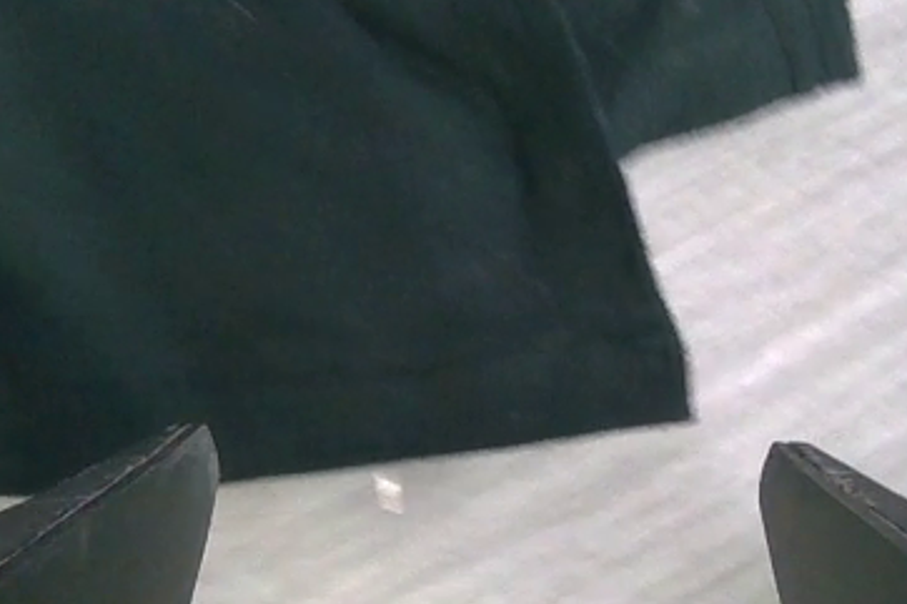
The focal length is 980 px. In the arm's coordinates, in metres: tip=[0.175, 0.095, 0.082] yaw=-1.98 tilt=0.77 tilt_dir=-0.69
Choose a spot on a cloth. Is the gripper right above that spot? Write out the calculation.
Cloth: pixel (151, 88)
Where the gripper would land: (411, 395)
Gap right in the picture ≈ -0.050 m
Gap up in the picture ≈ 0.060 m
Picture right, in the arm's axes = (cos(yaw), sin(yaw)) = (cos(-1.98), sin(-1.98)) = (-0.398, -0.917)
Picture up, in the arm's axes = (-sin(yaw), cos(yaw)) = (0.917, -0.398)
Move = gap right × picture right + gap up × picture up = -0.050 × (-0.398, -0.917) + 0.060 × (0.917, -0.398) = (0.075, 0.022) m
Target = tip + move = (0.175, 0.095) + (0.075, 0.022) = (0.250, 0.117) m
Distance to move = √(0.075² + 0.022²) = 0.078 m
Lined up (within 0.02 m)? 0.078 ≥ 0.02, so no
